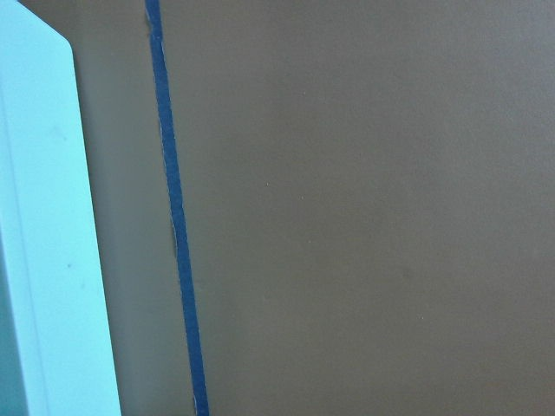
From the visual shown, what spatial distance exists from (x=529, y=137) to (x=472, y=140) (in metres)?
0.04

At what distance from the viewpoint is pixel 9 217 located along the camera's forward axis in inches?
7.76

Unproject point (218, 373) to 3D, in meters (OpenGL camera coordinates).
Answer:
(-0.046, -0.126, -0.302)

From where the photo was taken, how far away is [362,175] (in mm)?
285

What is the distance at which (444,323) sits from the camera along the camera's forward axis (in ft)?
0.95

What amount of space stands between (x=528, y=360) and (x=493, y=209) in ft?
0.37

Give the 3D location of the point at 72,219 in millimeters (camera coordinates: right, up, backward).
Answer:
(-135, -9, -262)

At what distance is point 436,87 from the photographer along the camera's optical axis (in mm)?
276

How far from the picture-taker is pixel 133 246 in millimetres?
299

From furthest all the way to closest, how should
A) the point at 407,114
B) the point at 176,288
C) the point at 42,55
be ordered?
the point at 176,288
the point at 407,114
the point at 42,55

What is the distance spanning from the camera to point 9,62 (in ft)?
0.69

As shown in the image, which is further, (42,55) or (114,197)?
(114,197)

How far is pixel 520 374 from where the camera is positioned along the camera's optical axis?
0.944ft

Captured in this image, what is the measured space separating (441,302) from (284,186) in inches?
5.54

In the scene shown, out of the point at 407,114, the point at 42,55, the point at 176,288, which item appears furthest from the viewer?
the point at 176,288

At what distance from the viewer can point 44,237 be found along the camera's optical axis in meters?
0.23

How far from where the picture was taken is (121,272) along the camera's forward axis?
0.988 feet

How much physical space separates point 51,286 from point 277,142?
0.17m

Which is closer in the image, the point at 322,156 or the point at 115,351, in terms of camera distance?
the point at 322,156

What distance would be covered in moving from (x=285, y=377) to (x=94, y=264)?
0.16 m

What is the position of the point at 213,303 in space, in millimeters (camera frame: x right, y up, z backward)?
(-48, -72, -299)

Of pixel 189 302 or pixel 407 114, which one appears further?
pixel 189 302

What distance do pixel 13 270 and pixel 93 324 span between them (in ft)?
0.30
